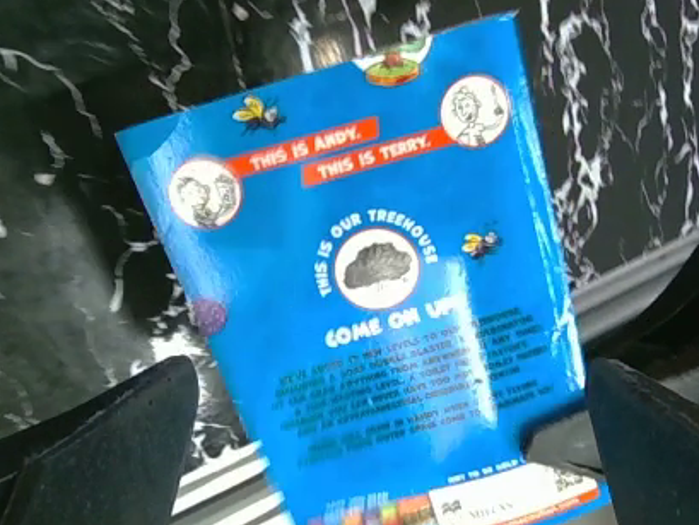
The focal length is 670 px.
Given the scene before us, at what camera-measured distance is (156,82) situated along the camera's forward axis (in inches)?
14.41

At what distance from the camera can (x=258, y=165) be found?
0.19m

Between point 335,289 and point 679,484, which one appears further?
point 335,289

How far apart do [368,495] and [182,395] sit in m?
0.10

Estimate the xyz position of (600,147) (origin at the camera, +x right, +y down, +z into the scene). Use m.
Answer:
(0.204, -0.093, 0.530)

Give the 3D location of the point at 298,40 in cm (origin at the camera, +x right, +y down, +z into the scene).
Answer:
(-2.9, -12.9, 39.6)

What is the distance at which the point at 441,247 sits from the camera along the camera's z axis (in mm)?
199

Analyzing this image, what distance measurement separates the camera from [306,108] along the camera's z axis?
189 mm

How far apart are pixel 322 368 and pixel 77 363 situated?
22.1 centimetres

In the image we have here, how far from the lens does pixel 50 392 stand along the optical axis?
1.229ft

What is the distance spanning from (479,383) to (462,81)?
95 mm

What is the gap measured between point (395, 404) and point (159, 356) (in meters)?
0.22

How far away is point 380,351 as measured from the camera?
208mm

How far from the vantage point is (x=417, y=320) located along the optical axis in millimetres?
206

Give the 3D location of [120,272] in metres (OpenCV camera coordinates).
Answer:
(-0.125, 0.006, 0.378)

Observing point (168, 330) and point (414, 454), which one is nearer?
point (414, 454)

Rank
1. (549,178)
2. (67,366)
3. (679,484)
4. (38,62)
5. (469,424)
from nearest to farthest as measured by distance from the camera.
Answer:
(679,484) → (469,424) → (38,62) → (67,366) → (549,178)

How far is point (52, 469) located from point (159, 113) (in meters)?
0.31

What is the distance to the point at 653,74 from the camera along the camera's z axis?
21.26 inches

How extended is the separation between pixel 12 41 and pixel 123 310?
0.476ft

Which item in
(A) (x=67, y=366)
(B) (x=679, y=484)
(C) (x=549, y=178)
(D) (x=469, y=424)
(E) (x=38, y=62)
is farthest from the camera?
(C) (x=549, y=178)

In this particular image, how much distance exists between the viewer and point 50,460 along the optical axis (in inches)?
3.55

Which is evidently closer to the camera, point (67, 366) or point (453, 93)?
point (453, 93)
